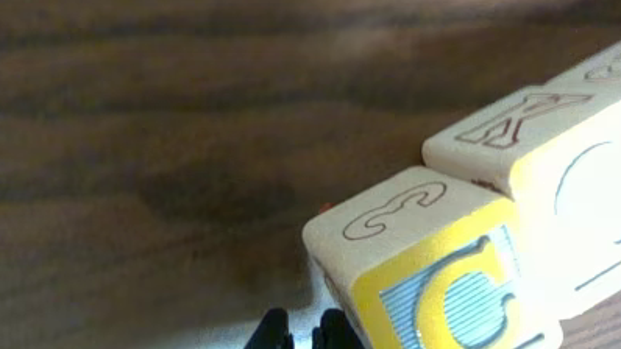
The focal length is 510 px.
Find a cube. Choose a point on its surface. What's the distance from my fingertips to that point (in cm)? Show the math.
Where the fingertips would meet: pixel (293, 338), depth ~ 9.5 cm
Cube: pixel (414, 253), depth ~ 7.6 cm
Forward = object depth - fingertip depth = 7.6 - 9.5 = -1.9 cm
Right of the fingertips ~ 1.8 cm
Down from the fingertips ~ -2.0 cm
Straight-line distance = sqrt(forward**2 + right**2 + down**2) = sqrt((-1.9)**2 + 1.8**2 + (-2.0)**2) = 3.3 cm
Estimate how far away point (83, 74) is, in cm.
8.9
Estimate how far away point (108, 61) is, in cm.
9.0
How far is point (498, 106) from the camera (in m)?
0.10
